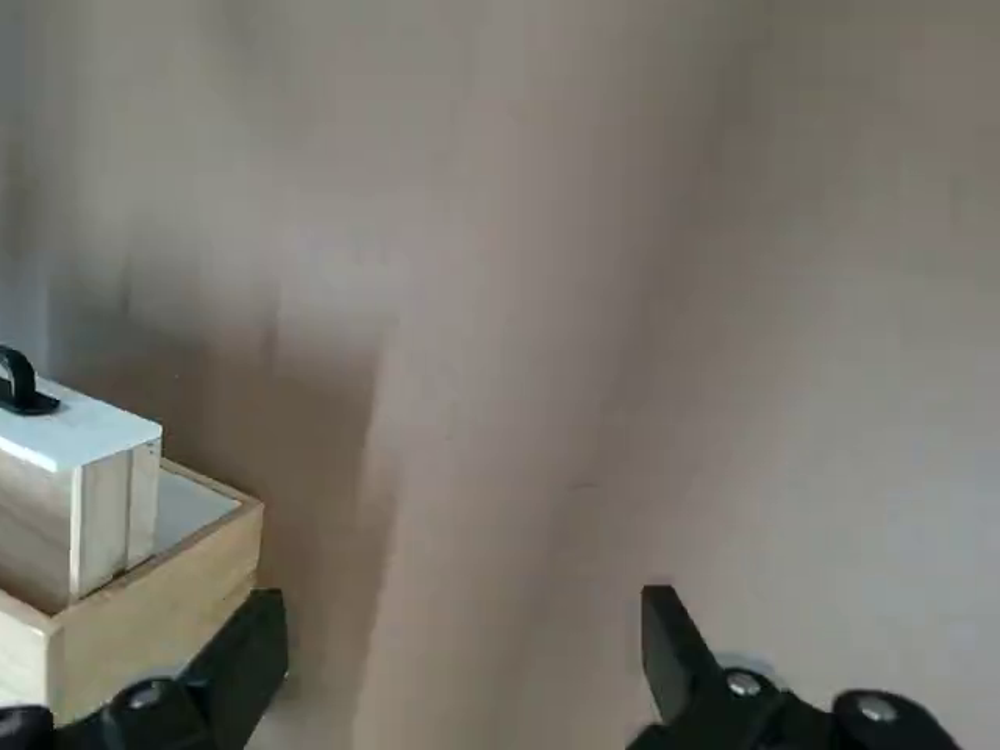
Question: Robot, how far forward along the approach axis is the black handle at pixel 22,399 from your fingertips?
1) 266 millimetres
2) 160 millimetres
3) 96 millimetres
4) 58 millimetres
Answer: 1

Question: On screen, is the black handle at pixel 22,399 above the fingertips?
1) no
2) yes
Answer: 2

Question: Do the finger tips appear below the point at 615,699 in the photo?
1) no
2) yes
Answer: 1

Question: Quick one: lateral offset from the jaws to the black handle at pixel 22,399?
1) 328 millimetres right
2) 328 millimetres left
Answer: 2

